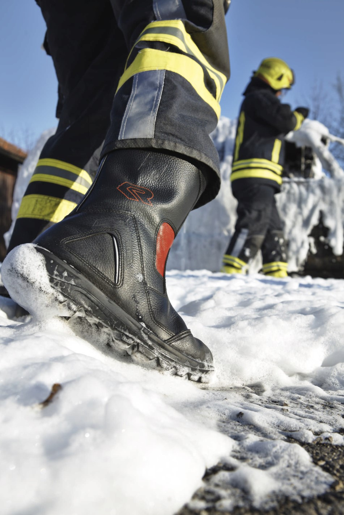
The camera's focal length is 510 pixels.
Query: In this picture, how far from the camera is the firefighter jacket at (261, 136)? Tell me briefly.
Result: The depth of the firefighter jacket at (261, 136) is 3.84 metres.
Query: In this picture, how far from the camera is the standing firefighter at (262, 170)? Tell me briefly.
Result: The depth of the standing firefighter at (262, 170) is 3.77 metres.
Query: In this picture, how far from the camera is point (206, 31)? Tell me briefly.
Result: The depth of point (206, 31) is 1.46 metres.
Query: In this picture, how far from the camera is the yellow firefighter helmet at (275, 73)? Tell me briefly.
Result: The depth of the yellow firefighter helmet at (275, 73) is 4.01 metres.
Query: In this picture, how far from the camera is point (27, 377)? Tell me briefly.
Result: The depth of point (27, 377) is 1.14 metres.
Query: In this picture, how far from the camera is point (343, 212)? Tell me briefly.
Result: The depth of point (343, 212) is 4.36 metres.
Query: How far into the scene is point (86, 12), counting from the camera? Tell me briefly.
Result: The depth of point (86, 12) is 1.80 metres.
